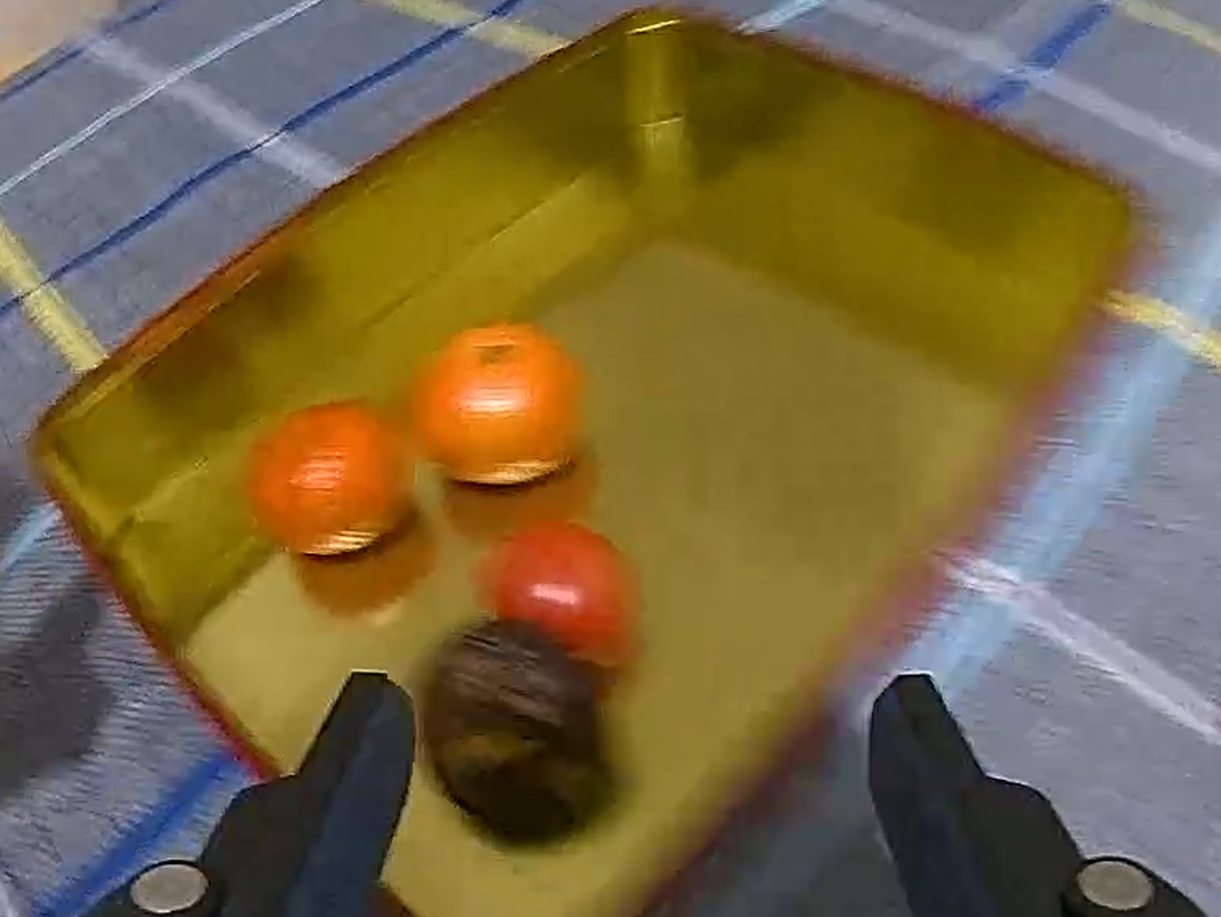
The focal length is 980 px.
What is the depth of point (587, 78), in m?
0.294
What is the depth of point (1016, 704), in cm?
19.4
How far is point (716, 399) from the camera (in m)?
0.253
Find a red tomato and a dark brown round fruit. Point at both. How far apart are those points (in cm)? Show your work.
Red tomato: pixel (565, 589), depth ~ 19.1 cm
Dark brown round fruit: pixel (520, 743), depth ~ 16.7 cm
Offset in the image plane ~ 2.5 cm
Depth offset = 19.1 - 16.7 = 2.4 cm
Straight-line distance = sqrt(offset in the image plane**2 + depth offset**2) = sqrt(2.5**2 + 2.4**2) = 3.5 cm
